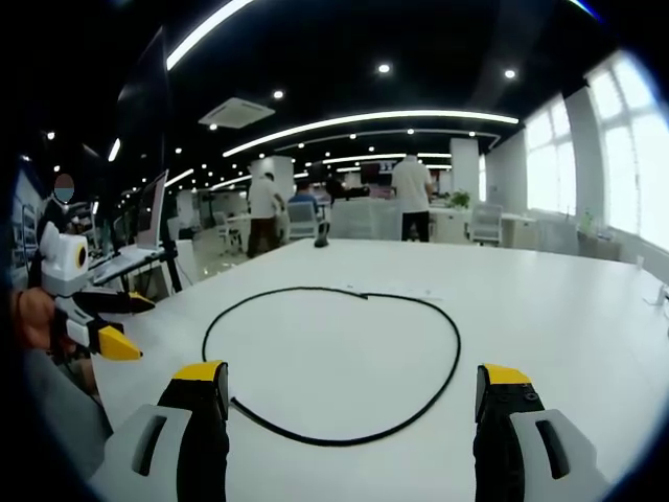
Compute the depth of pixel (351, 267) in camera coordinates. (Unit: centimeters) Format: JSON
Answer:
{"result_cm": 75.6}
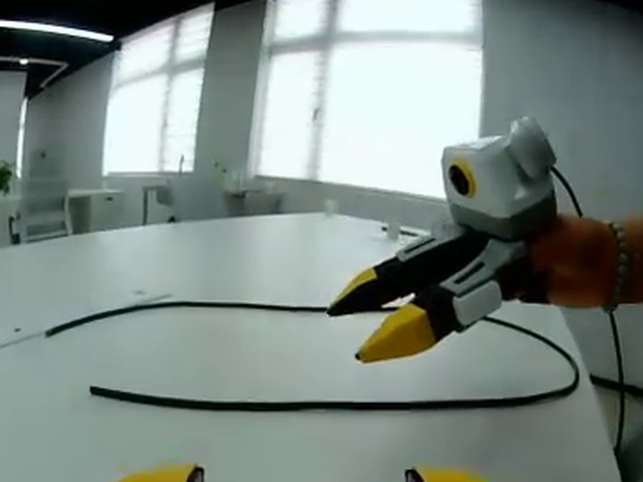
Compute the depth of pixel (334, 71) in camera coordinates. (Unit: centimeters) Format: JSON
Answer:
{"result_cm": 284.9}
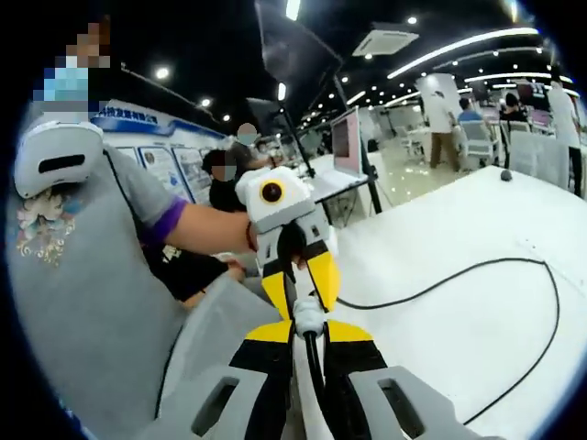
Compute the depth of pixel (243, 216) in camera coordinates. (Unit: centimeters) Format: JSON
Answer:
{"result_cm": 36.1}
